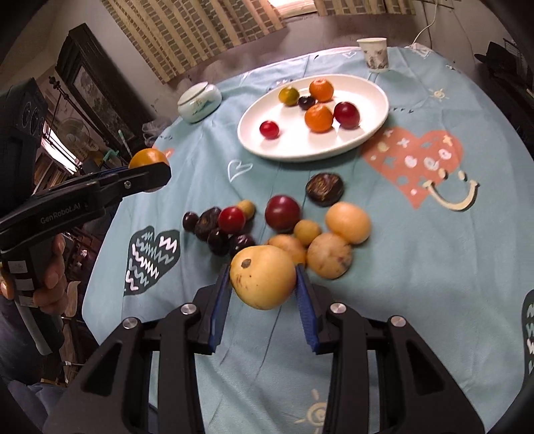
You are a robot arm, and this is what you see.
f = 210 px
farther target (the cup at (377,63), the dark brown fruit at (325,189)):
the cup
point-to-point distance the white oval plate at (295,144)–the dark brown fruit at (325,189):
0.11 m
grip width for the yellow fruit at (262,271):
0.03 m
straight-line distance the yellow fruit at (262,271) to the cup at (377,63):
0.49 m
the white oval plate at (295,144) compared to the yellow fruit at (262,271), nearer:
the yellow fruit
